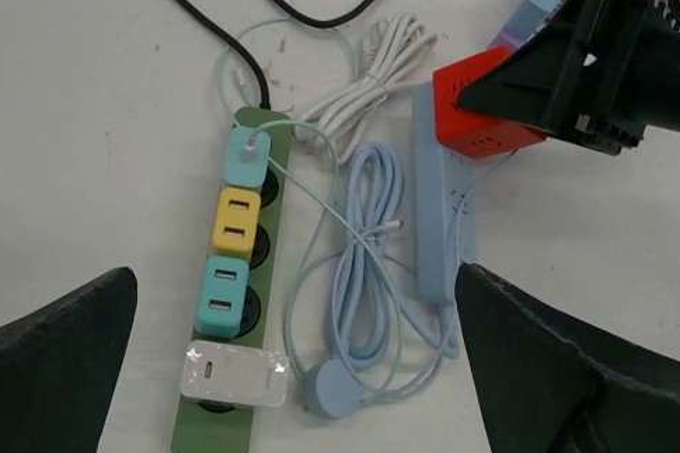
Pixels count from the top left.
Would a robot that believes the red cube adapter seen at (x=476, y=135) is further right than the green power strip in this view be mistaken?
no
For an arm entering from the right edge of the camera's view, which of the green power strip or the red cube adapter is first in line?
the red cube adapter
